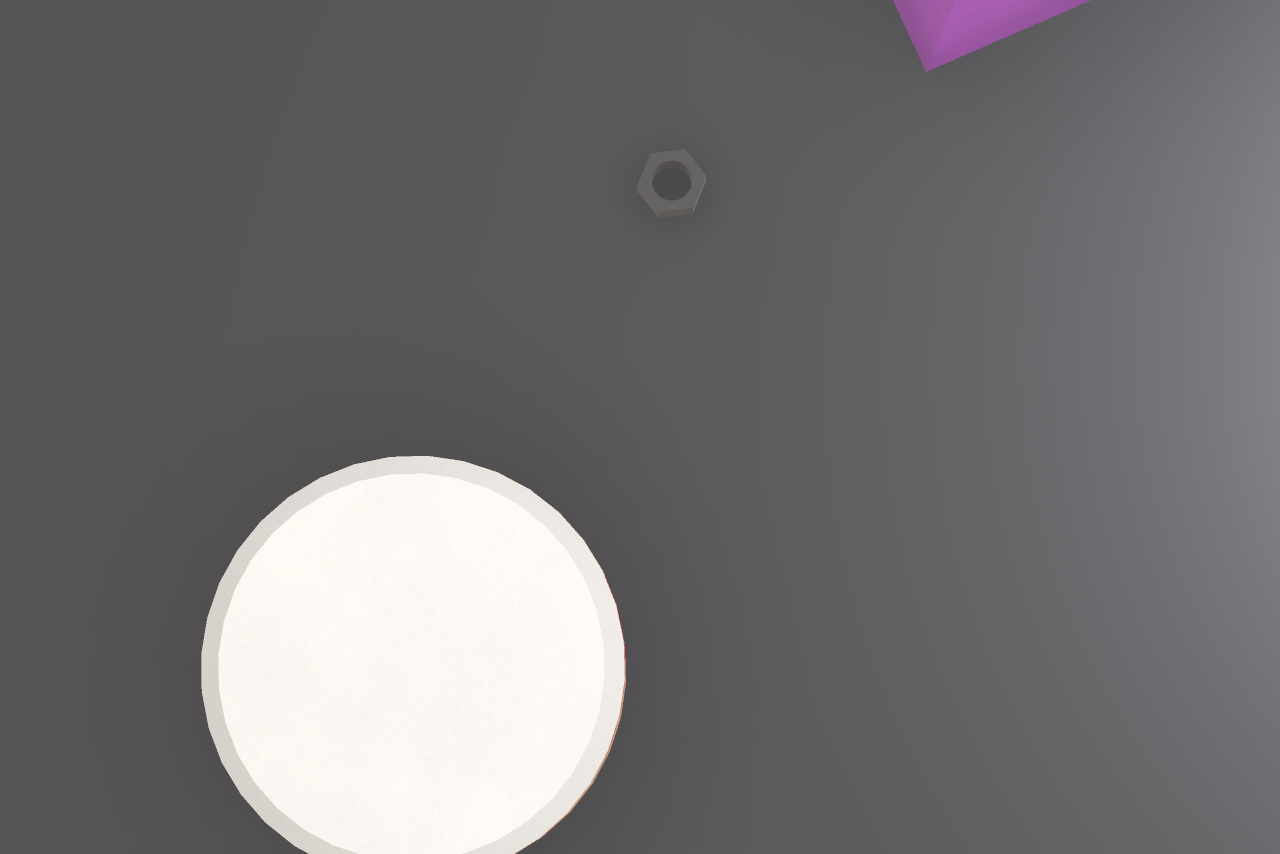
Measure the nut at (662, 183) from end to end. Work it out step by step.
Physical span ≈ 1.4 cm
Edges: (638, 187), (705, 178)
Span in pixels = √((705 − 638)² + (187 − 178)²) = 68 px
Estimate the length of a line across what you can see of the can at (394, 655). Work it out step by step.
Physical span ≈ 8.4 cm
Edges: (201, 655), (624, 655)
Span in pixels = 624 − 201 = 423 px
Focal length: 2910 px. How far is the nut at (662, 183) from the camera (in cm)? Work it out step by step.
Depth = focal length × physical span ÷ span in pixels = 2910 × 1.4 ÷ 68 = 59.9 cm
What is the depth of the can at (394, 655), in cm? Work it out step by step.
Depth = focal length × physical span ÷ span in pixels = 2910 × 8.4 ÷ 423 = 57.8 cm
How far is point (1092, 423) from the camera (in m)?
0.620
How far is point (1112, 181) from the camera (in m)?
0.626
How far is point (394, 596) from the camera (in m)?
0.580
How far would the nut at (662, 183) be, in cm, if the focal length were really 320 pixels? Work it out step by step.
Depth = focal length × physical span ÷ span in pixels = 320 × 1.4 ÷ 68 = 6.6 cm
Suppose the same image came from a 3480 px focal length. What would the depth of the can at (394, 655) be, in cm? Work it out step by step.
Depth = focal length × physical span ÷ span in pixels = 3480 × 8.4 ÷ 423 = 69.1 cm
